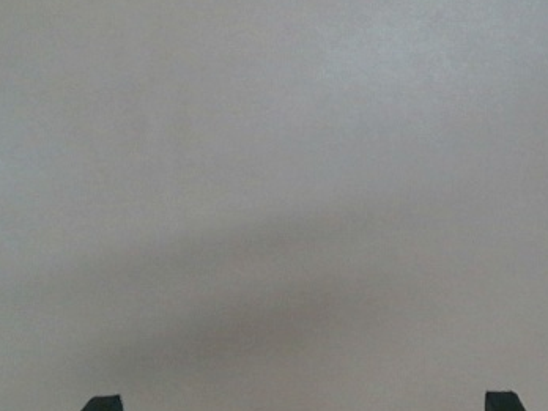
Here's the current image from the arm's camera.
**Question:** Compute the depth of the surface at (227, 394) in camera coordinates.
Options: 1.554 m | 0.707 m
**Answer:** 0.707 m

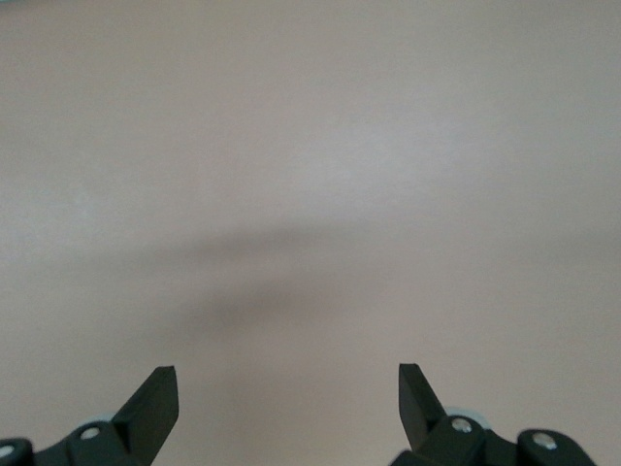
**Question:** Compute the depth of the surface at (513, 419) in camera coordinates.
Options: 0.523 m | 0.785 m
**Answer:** 0.523 m

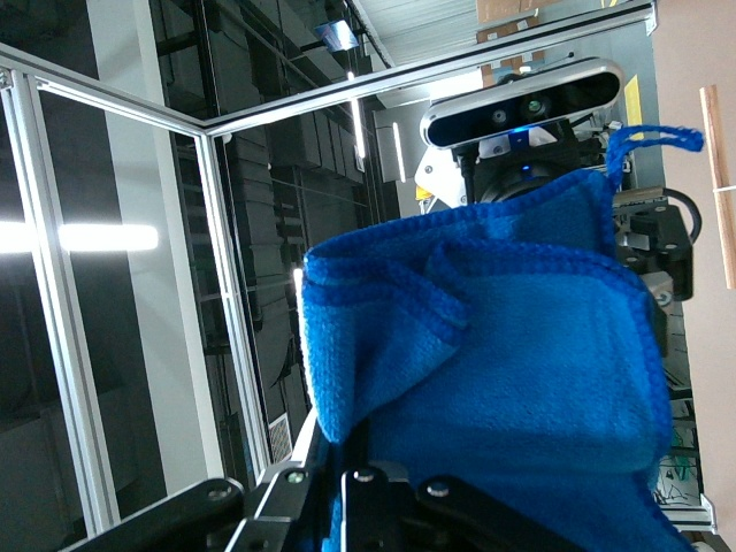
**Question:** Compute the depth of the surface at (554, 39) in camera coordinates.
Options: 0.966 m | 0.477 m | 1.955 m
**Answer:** 0.966 m

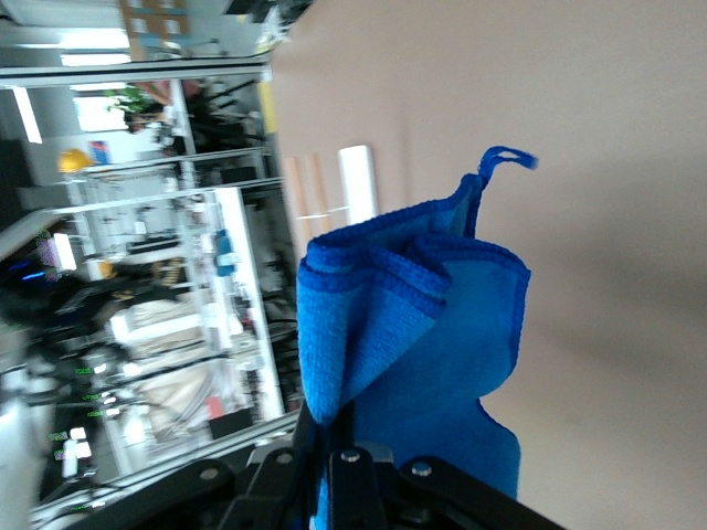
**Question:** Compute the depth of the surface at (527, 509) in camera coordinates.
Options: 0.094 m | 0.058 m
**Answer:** 0.094 m

